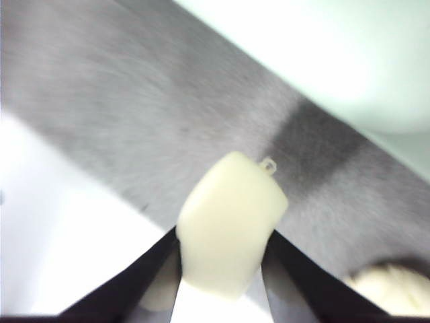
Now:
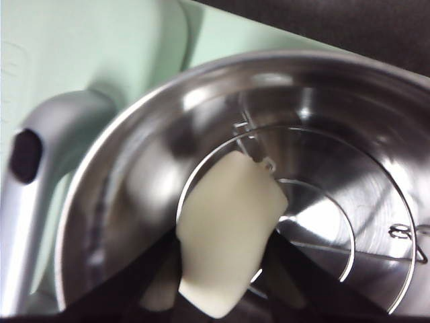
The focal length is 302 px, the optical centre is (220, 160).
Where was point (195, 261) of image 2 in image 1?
moved
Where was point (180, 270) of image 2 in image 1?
on the gripper
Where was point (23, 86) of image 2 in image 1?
out of view
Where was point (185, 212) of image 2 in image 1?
moved
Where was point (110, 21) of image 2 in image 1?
out of view
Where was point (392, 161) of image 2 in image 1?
out of view
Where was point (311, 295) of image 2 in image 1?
on the gripper
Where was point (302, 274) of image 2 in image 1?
on the gripper
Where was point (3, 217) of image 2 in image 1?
out of view
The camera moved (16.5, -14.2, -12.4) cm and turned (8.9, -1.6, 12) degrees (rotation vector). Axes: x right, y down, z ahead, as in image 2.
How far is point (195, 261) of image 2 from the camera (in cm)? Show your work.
In image 1: it moved, so can't triangulate
Estimated depth ≈ 10.3 cm
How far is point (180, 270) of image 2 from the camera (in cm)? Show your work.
In image 1: it moves with the camera, so can't triangulate
Estimated depth ≈ 11.0 cm
